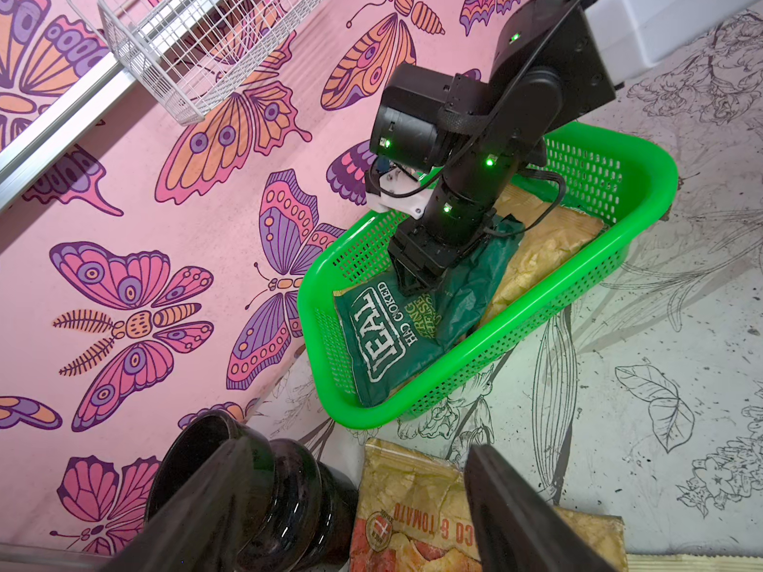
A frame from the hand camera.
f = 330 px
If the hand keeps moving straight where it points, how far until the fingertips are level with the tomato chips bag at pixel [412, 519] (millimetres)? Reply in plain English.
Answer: It's 108 mm.
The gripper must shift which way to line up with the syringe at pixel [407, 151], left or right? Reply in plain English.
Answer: I can't find the syringe in this picture.
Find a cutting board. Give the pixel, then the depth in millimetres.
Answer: I can't find the cutting board in this picture.
